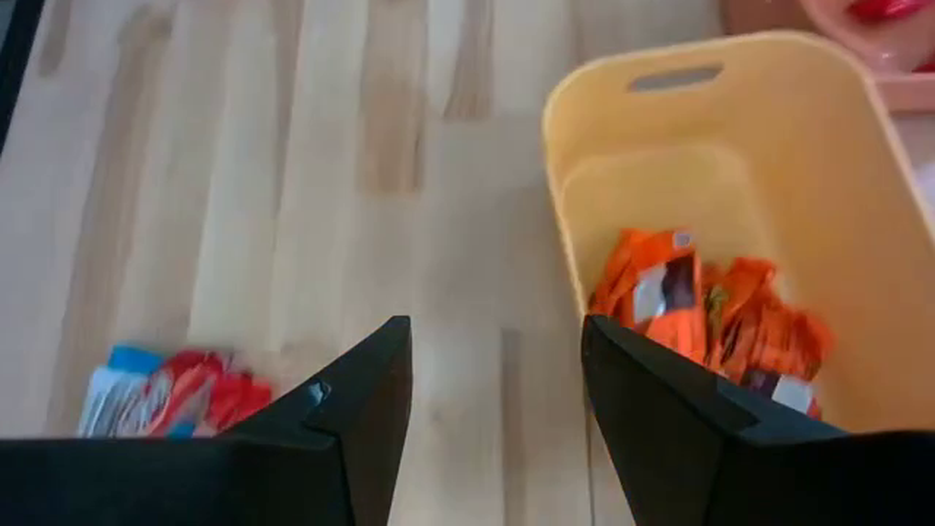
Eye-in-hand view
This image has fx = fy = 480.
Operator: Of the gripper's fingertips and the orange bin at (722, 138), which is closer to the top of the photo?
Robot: the orange bin at (722, 138)
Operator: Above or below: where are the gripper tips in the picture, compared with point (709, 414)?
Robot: above
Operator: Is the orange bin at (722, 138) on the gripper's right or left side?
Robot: right
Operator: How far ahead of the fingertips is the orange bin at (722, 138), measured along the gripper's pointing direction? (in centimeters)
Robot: around 18.4 cm
